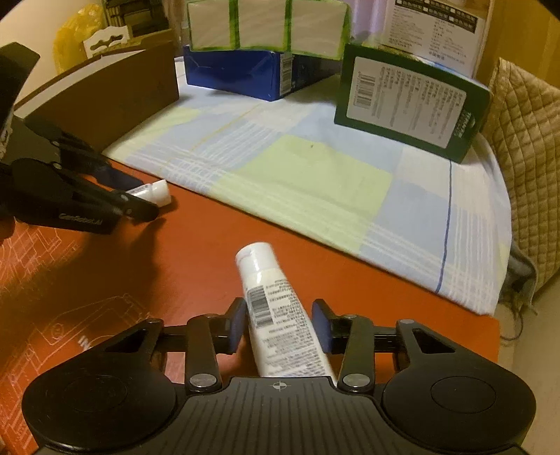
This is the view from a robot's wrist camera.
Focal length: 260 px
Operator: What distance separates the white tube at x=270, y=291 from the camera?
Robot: About 13.9 centimetres
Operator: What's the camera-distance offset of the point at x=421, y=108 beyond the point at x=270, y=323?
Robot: About 14.8 centimetres
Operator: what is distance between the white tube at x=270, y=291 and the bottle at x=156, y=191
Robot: About 15.5 centimetres
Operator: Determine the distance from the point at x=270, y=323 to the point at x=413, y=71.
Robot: About 32.4 centimetres
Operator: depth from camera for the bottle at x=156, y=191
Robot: About 22.1 centimetres
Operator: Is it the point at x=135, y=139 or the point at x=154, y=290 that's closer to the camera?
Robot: The point at x=154, y=290
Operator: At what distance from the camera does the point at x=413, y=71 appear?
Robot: About 24.1 centimetres
